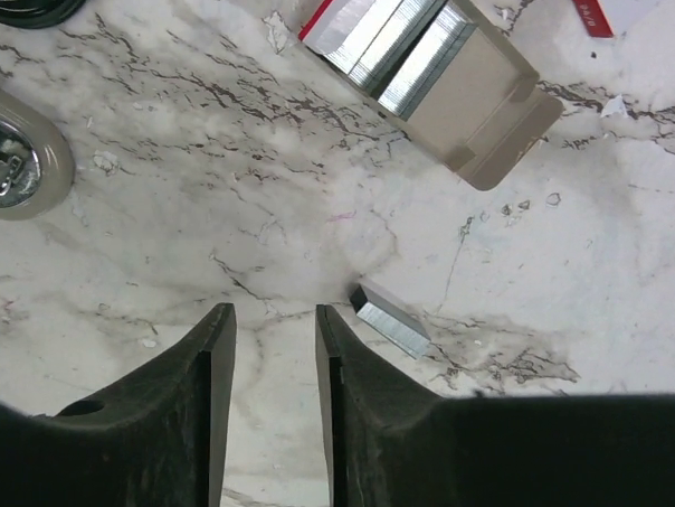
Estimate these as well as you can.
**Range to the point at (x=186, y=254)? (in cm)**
approx. 17.3 centimetres

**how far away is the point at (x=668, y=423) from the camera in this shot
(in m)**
approx. 0.035 metres

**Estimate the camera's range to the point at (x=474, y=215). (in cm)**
approx. 19.1 centimetres

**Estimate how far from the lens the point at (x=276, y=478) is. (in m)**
approx. 0.236 metres

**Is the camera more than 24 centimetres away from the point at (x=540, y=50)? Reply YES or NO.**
NO

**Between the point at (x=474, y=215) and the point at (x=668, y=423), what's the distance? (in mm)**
approx. 161 millimetres

